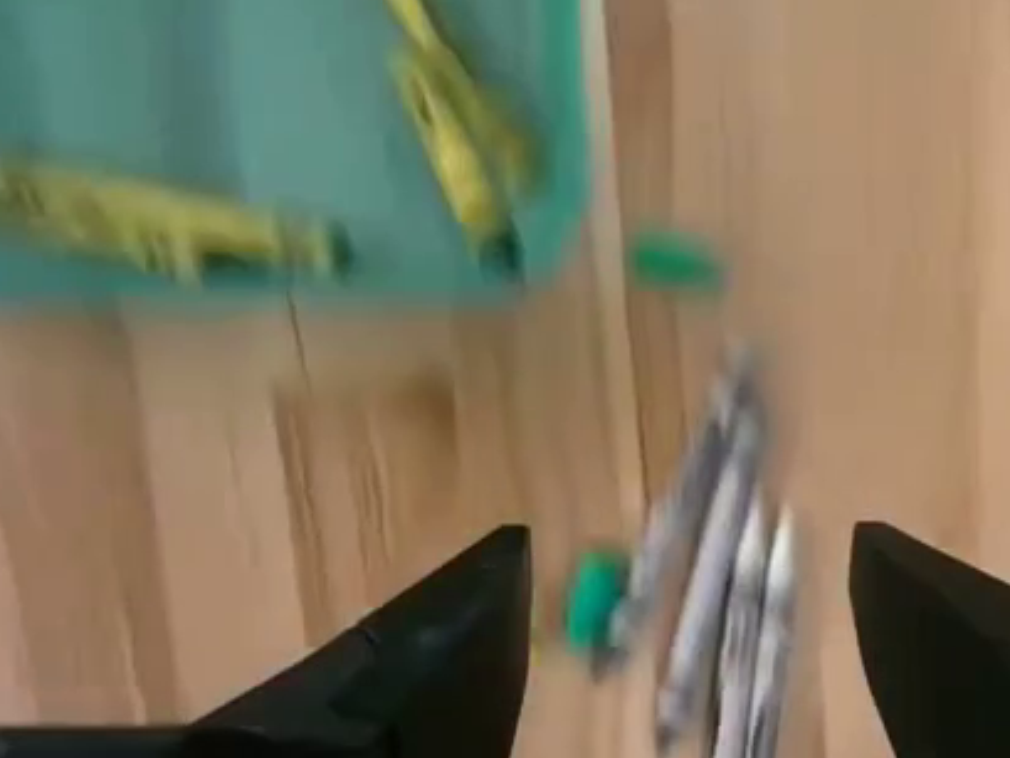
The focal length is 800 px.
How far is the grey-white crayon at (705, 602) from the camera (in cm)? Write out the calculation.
Physical size ≈ 9.0 cm
Edge pixels: (666, 750), (756, 414)
Size in the image = √((756 − 666)² + (750 − 414)²) = 348 px
Distance from the camera = focal length × physical size / size in the image = 800 × 9.0 / 348 = 20.7 cm
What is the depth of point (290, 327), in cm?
19.0
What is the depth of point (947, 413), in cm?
20.5
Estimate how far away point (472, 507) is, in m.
0.198
